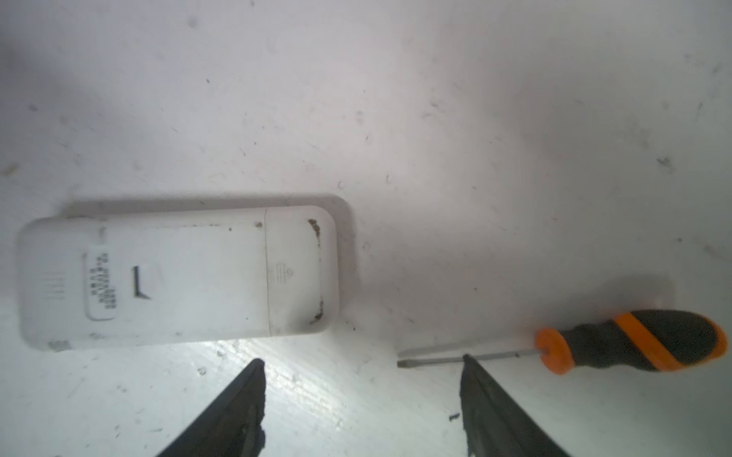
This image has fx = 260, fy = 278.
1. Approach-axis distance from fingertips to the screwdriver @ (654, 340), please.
about 2.0 centimetres
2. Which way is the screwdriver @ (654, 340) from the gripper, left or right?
right
